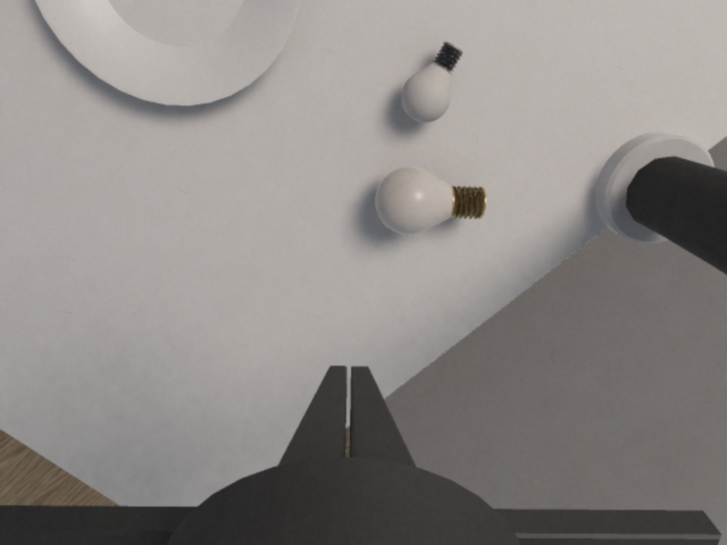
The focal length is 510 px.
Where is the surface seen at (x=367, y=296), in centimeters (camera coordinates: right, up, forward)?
(0.4, -2.2, 45.1)

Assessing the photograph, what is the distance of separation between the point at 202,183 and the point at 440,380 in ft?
2.385

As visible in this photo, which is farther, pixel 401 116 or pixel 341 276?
pixel 341 276

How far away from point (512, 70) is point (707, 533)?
0.362 meters

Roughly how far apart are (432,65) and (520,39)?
7.5cm

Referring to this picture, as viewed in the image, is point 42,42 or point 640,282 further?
point 640,282

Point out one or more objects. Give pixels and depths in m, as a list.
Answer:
- bulb [431,86]: 0.353 m

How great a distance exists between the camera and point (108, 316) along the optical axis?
0.446 metres

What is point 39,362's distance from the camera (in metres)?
0.460

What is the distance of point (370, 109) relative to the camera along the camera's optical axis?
0.390 metres

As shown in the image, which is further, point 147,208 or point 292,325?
point 292,325

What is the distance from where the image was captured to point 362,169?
1.337 ft

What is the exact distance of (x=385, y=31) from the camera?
0.370 meters

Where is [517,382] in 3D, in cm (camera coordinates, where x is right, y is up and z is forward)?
(26.0, -18.5, 85.3)

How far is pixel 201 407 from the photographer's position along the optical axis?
1.600ft

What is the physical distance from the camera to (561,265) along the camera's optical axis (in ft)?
3.276

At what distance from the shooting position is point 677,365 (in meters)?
0.664

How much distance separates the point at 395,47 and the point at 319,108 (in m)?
0.072
